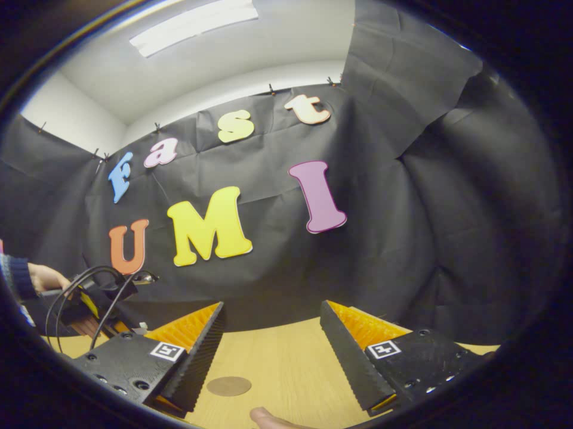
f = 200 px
The spot at pixel (273, 235) is how far from the camera (centimeters)?
~69.8 cm

Compare the spot at pixel (290, 99) with the spot at pixel (129, 219): which one is closer to the camera?
the spot at pixel (129, 219)

Given 60 cm, is the spot at pixel (117, 171) nearer the camera than that? True or false?
false

Is the separation between the spot at pixel (409, 178) and the camera under 30 cm? True or false?
false

How far is the spot at pixel (342, 155) from where the picture was taken (centimeters)?
~73.7 cm

What's the camera depth reading for the spot at pixel (392, 328) (centimeters)?
~8.6 cm

